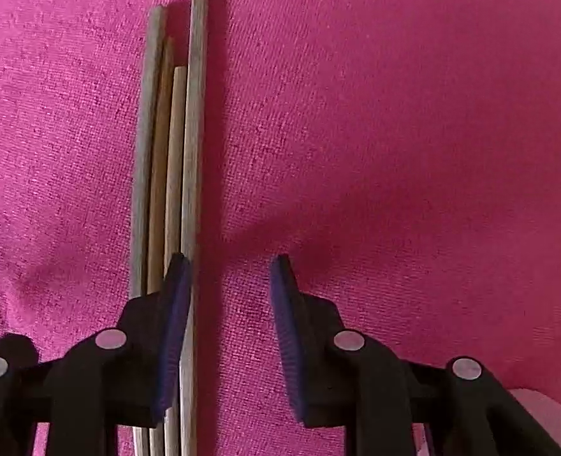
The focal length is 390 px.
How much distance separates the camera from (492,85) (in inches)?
5.27

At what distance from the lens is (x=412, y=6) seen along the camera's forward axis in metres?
0.133

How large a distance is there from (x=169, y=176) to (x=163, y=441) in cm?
10.5

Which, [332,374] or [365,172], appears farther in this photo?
[365,172]

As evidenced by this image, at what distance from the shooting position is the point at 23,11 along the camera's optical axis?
0.437ft

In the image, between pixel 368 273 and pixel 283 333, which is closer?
pixel 283 333

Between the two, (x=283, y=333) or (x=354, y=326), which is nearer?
(x=283, y=333)

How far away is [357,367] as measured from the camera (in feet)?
0.254

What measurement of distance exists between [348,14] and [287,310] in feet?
0.361

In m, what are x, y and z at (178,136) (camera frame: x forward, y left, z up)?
(0.133, 0.036, 0.032)

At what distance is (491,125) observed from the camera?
134mm

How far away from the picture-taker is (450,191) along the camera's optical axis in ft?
0.443

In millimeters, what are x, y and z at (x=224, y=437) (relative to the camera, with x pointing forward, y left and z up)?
(136, 19, -82)

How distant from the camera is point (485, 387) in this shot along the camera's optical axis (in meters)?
0.070

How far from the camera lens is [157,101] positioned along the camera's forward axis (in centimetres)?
13.3

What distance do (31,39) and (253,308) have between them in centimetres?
14.9

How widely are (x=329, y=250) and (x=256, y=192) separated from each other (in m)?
0.032

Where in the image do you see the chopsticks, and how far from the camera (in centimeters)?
[166,169], 13.5 centimeters
